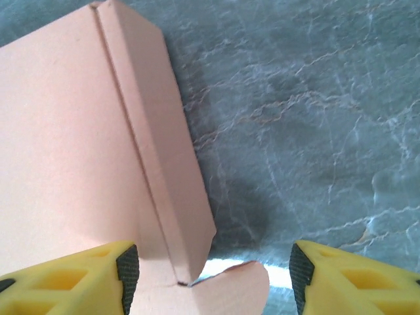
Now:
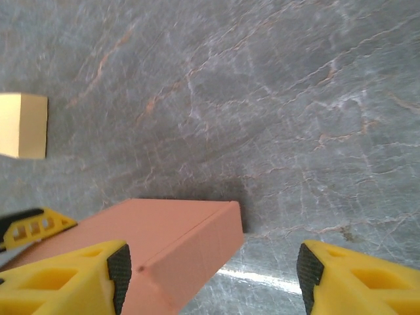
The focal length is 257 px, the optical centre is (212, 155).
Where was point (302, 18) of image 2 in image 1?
[327, 129]
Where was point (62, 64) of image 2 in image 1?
out of view
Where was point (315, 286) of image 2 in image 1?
on the gripper
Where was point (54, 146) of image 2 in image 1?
out of view
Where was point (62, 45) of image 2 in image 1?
out of view
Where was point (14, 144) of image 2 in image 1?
out of view
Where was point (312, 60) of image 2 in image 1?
[336, 208]
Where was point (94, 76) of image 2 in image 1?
out of view
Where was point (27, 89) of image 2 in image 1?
out of view
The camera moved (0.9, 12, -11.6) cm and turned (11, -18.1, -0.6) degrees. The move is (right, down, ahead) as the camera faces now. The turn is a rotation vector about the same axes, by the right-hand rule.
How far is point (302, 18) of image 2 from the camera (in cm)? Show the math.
In image 1: (327, 129)
Lens distortion: small
With the camera's turn undone = (327, 129) rotated by (-11, 18.1, 0.6) degrees = (445, 181)
Disparity in y = 181 - 18 = 163 px
Pixels from centre = 181 - 155 = 26 px
Depth = (focal length * move down - pixels from centre * move ahead) / disparity = (257 * 12 - 26 * (-11.6)) / 163 = (3084 - (-301.6)) / 163 = 3385.6 / 163 = 20.8 cm
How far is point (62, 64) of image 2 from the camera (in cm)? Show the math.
In image 1: out of view, so can't triangulate
Depth: about 40.2 cm
